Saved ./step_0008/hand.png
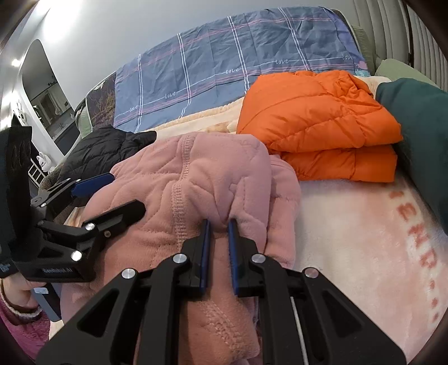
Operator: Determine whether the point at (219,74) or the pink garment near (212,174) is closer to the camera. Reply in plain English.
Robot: Going with the pink garment near (212,174).
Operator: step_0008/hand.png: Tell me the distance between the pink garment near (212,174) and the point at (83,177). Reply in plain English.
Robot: It comes to 0.386 metres.
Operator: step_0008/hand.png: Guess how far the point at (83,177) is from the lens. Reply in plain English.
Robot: Around 0.322 metres.
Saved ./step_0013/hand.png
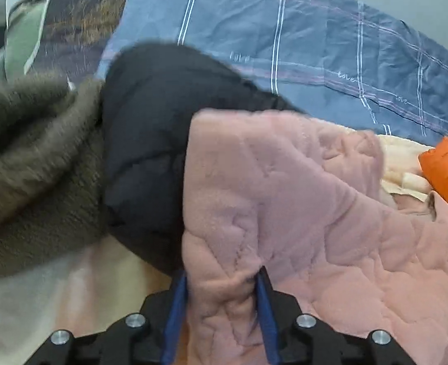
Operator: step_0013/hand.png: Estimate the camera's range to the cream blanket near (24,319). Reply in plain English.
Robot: I'd estimate 0.125 metres.
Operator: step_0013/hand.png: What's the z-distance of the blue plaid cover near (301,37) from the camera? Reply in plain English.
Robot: It's about 0.753 metres away.
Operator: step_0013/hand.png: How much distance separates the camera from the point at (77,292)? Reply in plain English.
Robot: It's 0.149 metres away.
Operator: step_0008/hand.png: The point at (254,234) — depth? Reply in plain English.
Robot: 0.107 metres from the camera.
